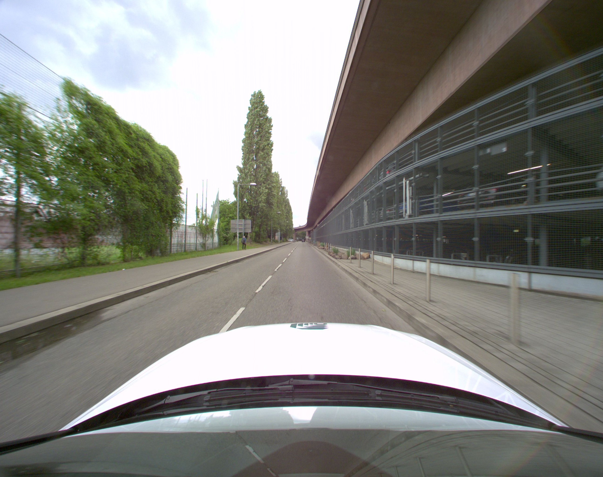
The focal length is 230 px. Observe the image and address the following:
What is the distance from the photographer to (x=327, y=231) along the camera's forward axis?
148 feet

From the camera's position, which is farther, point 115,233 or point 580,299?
point 115,233

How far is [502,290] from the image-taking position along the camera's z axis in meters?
6.38

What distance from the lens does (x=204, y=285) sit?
26.0 ft

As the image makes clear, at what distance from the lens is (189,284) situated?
810 cm

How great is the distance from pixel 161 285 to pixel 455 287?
9.24 meters

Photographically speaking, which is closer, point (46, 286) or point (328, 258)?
point (46, 286)

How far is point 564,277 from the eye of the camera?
6.28 meters

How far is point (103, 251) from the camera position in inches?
455

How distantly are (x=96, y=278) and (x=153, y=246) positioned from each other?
8.15 m

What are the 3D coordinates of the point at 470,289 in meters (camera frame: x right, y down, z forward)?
(4.67, 1.47, 6.38)

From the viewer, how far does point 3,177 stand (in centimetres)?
744

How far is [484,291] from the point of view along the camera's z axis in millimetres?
6248

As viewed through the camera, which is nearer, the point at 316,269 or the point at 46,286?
the point at 46,286

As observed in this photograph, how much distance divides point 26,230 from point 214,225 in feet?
64.0

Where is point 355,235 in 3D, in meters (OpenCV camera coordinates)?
(4.57, -0.17, 20.55)

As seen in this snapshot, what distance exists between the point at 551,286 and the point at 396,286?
173 inches

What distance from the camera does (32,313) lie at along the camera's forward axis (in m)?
4.33

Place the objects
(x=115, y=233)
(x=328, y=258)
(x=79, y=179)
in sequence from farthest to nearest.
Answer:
(x=328, y=258) → (x=115, y=233) → (x=79, y=179)

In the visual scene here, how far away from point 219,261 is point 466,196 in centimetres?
1331

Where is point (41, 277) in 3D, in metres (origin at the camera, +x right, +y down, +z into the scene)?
(-9.47, 1.42, 8.09)

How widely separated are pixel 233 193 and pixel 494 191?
38.8 meters

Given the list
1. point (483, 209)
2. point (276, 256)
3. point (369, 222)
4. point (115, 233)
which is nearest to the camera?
point (483, 209)
